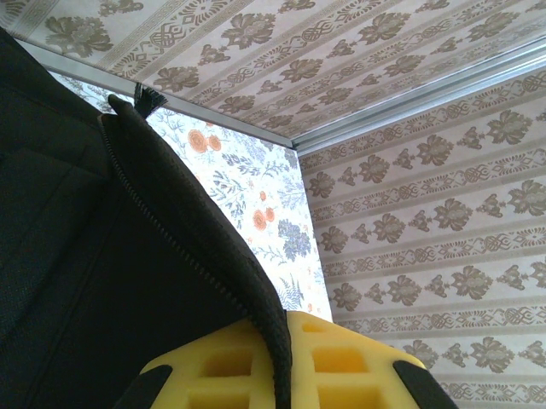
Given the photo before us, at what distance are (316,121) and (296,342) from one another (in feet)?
2.421

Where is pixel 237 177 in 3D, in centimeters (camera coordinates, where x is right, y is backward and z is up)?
(-6.8, -58.7, 4.8)

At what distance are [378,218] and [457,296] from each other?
22.7 cm

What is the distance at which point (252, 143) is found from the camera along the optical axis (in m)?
0.656

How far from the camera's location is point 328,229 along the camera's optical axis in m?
0.830

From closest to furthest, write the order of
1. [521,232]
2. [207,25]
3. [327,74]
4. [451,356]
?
[207,25] → [327,74] → [521,232] → [451,356]

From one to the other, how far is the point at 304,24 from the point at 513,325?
0.652m

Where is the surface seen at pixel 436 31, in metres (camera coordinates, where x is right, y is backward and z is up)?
(0.245, -0.501, 0.266)

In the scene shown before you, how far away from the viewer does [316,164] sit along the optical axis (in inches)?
33.59

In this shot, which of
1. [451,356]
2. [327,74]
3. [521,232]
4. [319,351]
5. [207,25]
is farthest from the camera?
[451,356]

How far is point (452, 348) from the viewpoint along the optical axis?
2.223 feet

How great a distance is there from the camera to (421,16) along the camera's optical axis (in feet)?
1.507

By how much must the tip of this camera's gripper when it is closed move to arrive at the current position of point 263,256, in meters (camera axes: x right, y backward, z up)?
(-0.024, -0.499, -0.058)

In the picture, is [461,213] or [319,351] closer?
[319,351]

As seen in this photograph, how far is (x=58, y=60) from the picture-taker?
378mm

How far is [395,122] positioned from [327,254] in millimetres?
351

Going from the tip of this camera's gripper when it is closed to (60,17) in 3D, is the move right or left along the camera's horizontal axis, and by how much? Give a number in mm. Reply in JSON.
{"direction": "left", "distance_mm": 224}

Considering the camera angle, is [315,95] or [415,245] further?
[415,245]

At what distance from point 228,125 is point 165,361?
1.956 ft

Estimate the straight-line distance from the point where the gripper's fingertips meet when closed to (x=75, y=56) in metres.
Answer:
0.443

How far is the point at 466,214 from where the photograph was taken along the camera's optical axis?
66.9cm

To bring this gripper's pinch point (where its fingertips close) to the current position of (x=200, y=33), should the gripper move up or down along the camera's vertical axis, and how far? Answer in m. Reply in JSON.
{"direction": "up", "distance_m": 0.245}

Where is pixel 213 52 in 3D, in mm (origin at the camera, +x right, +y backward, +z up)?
(-84, -446, 206)

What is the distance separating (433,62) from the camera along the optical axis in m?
0.599

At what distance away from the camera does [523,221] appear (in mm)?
618

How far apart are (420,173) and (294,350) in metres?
0.725
